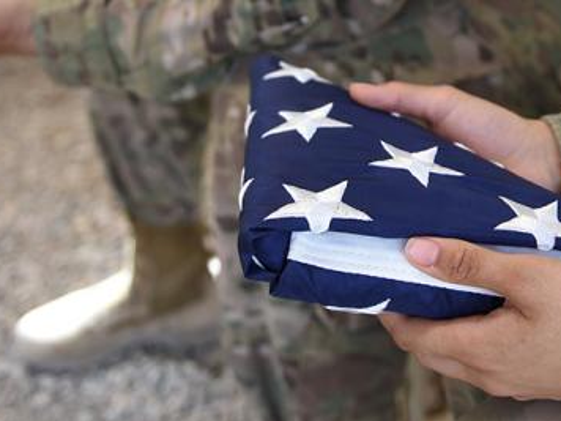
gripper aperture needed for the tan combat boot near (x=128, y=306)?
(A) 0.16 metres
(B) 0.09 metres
B
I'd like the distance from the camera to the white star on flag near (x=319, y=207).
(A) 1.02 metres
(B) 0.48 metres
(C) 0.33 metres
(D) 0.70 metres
A
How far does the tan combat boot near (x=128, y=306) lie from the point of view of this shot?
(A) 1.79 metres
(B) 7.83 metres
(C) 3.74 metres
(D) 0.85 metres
A
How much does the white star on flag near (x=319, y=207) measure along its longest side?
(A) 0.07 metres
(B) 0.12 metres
A
